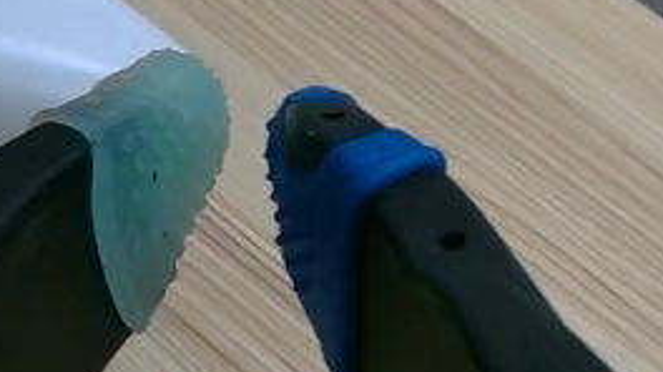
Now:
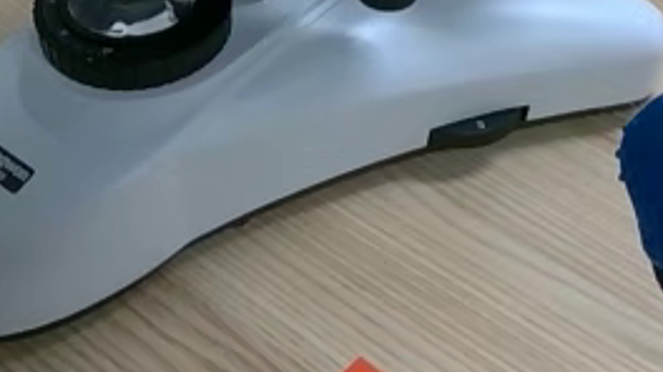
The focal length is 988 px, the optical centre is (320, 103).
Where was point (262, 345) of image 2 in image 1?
out of view
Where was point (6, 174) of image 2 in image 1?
out of view
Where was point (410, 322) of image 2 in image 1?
out of view
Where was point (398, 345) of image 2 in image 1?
out of view
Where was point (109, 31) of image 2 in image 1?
out of view
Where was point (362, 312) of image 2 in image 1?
out of view
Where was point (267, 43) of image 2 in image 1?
out of view
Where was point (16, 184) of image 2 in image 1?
out of view
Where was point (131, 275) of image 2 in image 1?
out of view
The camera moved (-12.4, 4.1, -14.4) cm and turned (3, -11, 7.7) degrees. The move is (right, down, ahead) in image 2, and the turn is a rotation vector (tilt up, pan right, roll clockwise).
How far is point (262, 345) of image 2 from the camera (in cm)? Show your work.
Match in image 1: out of view, so can't triangulate
Depth ≈ 33.5 cm
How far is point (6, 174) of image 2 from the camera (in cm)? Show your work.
Match in image 1: out of view, so can't triangulate
Depth ≈ 31.0 cm
